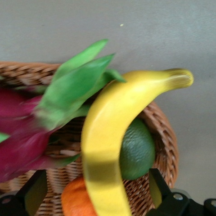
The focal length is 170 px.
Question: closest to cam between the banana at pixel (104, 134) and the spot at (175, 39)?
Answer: The banana at pixel (104, 134), by the look of it.

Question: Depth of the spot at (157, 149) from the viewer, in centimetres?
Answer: 21.5 cm or so.

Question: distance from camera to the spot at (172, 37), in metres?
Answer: Looks like 0.230 m.

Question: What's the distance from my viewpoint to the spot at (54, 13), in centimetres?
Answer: Looks like 21.6 cm.

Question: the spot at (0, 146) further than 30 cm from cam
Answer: no

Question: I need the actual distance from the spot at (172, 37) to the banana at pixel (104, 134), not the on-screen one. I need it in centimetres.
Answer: It's about 17.0 cm.

